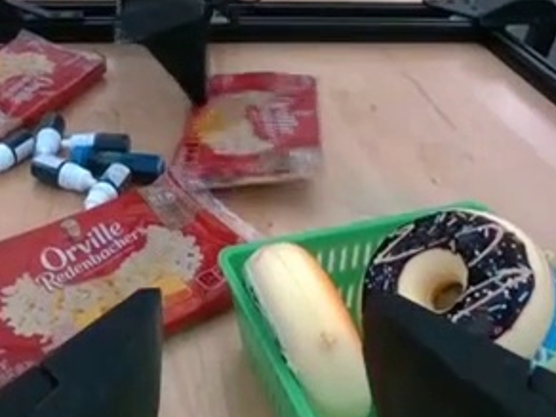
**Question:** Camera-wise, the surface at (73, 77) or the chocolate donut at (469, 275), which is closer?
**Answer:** The chocolate donut at (469, 275)

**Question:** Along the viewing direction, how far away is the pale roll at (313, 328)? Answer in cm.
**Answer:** 23.2 centimeters

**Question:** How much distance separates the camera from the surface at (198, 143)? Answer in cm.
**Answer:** 43.3 centimeters

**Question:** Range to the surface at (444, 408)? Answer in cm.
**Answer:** 8.0 centimeters

